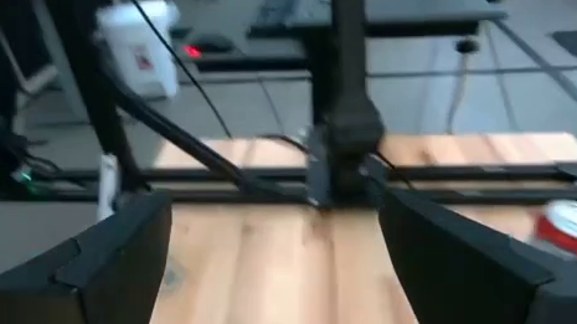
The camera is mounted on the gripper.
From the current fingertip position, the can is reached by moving 33 cm right, 18 cm down and 25 cm forward.
